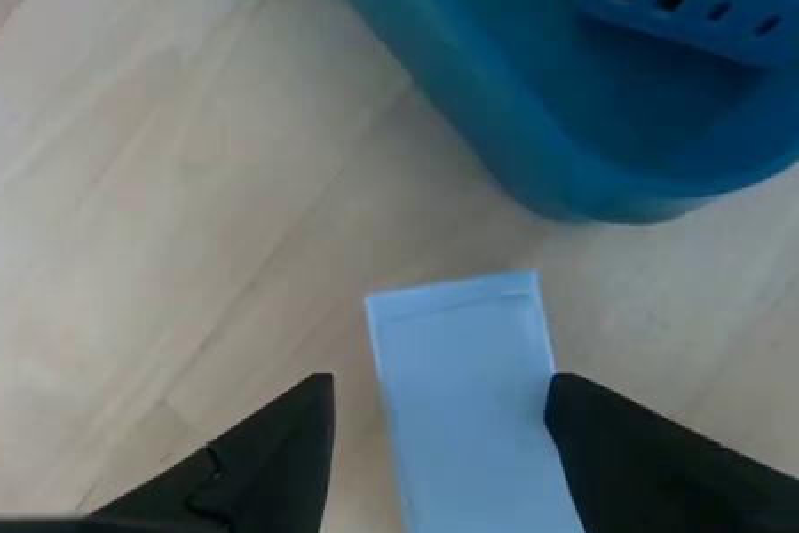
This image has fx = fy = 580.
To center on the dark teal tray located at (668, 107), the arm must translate right.
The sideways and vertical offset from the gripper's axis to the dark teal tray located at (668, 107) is 4.9 cm to the right and 5.1 cm up.
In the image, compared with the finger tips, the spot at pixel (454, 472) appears lower.
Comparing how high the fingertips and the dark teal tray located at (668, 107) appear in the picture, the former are lower.
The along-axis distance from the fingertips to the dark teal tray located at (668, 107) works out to 3.7 cm.
